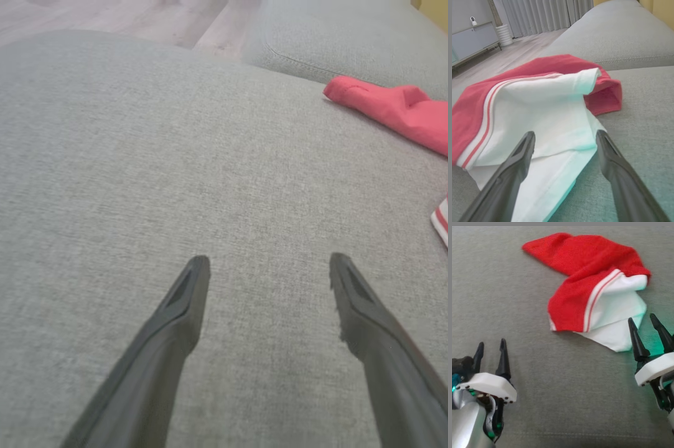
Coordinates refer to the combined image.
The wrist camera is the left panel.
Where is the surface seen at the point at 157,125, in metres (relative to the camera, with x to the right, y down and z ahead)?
(-0.042, -0.064, 0.210)

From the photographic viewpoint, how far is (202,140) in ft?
0.665

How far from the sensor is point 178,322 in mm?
80

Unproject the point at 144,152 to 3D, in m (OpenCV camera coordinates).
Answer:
(-0.046, -0.042, 0.190)

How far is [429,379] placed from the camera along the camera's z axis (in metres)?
0.055

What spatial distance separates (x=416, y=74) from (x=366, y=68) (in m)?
0.093

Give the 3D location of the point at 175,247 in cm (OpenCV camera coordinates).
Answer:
(-2.2, 1.1, 14.6)

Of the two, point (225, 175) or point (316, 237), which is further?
point (225, 175)

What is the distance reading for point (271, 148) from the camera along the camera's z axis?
8.08 inches

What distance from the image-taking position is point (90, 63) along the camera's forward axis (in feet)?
0.887

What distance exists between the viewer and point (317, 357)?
0.117m

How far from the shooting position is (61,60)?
0.270 meters

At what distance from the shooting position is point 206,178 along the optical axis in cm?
17.8

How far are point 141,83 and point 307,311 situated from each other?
0.216 metres

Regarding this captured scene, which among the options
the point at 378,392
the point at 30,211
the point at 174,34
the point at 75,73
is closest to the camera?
the point at 378,392

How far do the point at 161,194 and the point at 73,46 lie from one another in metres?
0.218

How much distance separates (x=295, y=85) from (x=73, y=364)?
0.944 ft

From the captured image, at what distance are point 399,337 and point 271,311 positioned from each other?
6.8cm

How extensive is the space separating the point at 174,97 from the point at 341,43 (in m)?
0.405

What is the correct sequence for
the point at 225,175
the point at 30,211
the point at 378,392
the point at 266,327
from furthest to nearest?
the point at 225,175
the point at 30,211
the point at 266,327
the point at 378,392

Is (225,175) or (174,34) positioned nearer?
(225,175)

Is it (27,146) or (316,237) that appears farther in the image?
(27,146)

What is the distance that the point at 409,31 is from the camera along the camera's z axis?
0.594 m
